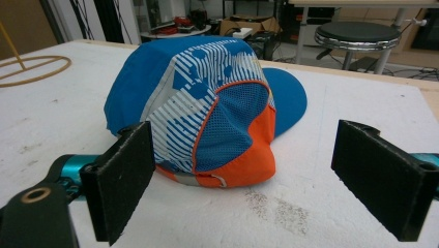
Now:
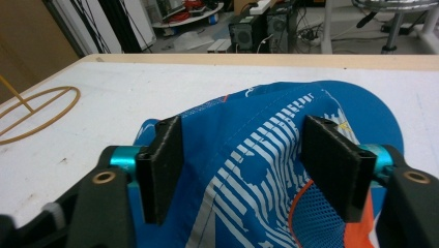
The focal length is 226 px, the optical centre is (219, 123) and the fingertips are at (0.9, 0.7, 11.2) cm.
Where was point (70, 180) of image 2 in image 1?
[61, 112]
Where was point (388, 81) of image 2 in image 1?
[312, 77]
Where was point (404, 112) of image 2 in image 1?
[314, 93]
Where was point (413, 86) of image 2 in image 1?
[325, 81]
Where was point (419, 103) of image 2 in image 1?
[325, 90]
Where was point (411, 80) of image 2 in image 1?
[326, 78]
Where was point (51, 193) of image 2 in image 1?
[43, 118]
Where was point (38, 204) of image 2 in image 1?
[32, 123]
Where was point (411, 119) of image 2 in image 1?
[317, 97]
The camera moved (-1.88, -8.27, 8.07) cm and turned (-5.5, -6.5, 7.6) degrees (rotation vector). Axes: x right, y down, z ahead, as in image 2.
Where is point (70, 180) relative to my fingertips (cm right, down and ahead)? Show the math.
Match in image 1: (61, 112)
Lens distortion: small
Without the rotation = (61, 112) rotated by (5.5, 6.5, -7.6) degrees = (94, 110)
Disparity in y = 110 - 180 = -70 px
Pixels from centre = 110 - 123 = -13 px
Depth = (focal length · move down - pixels from centre · move ahead) / disparity = (226 · (-8.27) - (-13) · 8.07) / (-70) = (-1869.02 - (-104.91)) / (-70) = -1764.11 / (-70) = 25.2 cm
Right of the camera ≈ -16.8 cm
Down from the camera ≈ 6.4 cm
Offset = (right, down, depth) - fingertips = (-16.8, 6.4, 25.2) - (0.9, 0.7, 11.2) = (-17.7, 5.7, 14.0) cm
Between the fingers? no
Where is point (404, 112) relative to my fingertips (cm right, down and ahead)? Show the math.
Match in image 1: (314, 93)
Lens distortion: small
Without the rotation = (314, 93) rotated by (5.5, 6.5, -7.6) degrees = (341, 53)
Disparity in x = 341 - 404 = -63 px
Pixels from centre = 341 - 219 = 122 px
Depth = (focal length · move right - pixels from centre · move ahead) / disparity = (226 · (-1.88) - 122 · 8.07) / (-63) = (-424.88 - 984.54) / (-63) = -1409.42 / (-63) = 22.4 cm
Right of the camera ≈ 18.5 cm
Down from the camera ≈ -1.2 cm
Offset = (right, down, depth) - fingertips = (18.5, -1.2, 22.4) - (0.9, 0.7, 11.2) = (17.6, -1.9, 11.2) cm
Between the fingers? no
